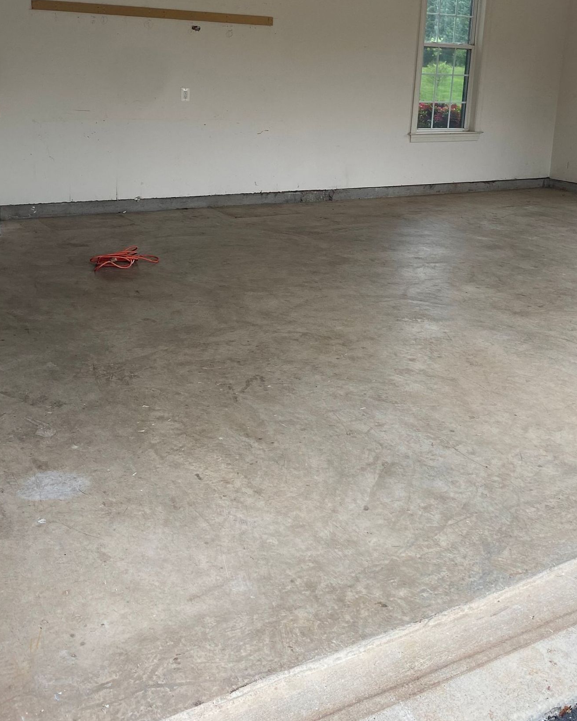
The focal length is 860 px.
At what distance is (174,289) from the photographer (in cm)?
520

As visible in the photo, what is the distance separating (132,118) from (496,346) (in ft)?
14.4

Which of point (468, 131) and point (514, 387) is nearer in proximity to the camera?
point (514, 387)

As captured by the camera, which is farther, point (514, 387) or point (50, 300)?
point (50, 300)

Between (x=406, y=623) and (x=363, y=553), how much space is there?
1.17ft

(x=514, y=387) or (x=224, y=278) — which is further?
(x=224, y=278)

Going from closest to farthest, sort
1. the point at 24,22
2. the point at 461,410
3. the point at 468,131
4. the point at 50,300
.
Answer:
the point at 461,410 → the point at 50,300 → the point at 24,22 → the point at 468,131

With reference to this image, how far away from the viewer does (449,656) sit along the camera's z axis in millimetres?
2088

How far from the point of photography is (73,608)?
7.27 ft

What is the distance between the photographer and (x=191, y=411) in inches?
137

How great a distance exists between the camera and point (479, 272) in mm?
5916

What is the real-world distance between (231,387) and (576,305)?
2.52 meters

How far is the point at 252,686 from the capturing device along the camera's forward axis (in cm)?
195

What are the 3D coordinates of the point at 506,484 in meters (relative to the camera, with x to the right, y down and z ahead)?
(0.75, 0.43, 2.96)

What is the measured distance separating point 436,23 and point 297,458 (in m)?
7.26

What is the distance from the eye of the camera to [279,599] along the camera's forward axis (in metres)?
2.28

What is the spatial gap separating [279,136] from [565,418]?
545 centimetres

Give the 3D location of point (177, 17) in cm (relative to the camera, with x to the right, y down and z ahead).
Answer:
(-95, -296, 735)

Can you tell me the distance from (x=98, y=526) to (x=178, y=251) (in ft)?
12.5

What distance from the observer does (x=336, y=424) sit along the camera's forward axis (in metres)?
3.39

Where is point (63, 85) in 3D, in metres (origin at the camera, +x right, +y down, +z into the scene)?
(-1.86, -2.28, 7.05)

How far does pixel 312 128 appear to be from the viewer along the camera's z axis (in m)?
8.40

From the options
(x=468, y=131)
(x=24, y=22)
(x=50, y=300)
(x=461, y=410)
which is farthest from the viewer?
(x=468, y=131)
